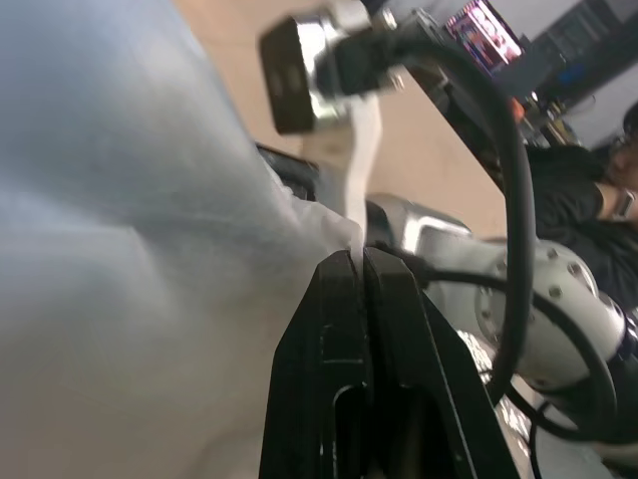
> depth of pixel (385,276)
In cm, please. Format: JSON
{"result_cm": 7.6}
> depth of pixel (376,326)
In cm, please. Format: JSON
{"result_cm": 6.7}
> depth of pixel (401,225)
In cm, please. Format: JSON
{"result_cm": 15.8}
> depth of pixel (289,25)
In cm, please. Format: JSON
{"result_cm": 12.4}
